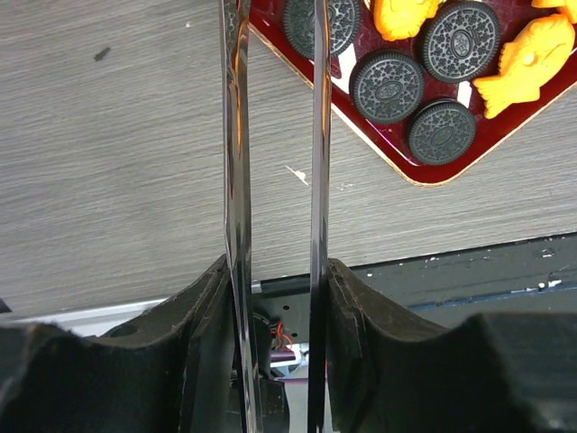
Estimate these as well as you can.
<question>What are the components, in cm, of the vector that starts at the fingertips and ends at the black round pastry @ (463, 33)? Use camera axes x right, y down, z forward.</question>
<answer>10.7, -12.7, 5.8</answer>
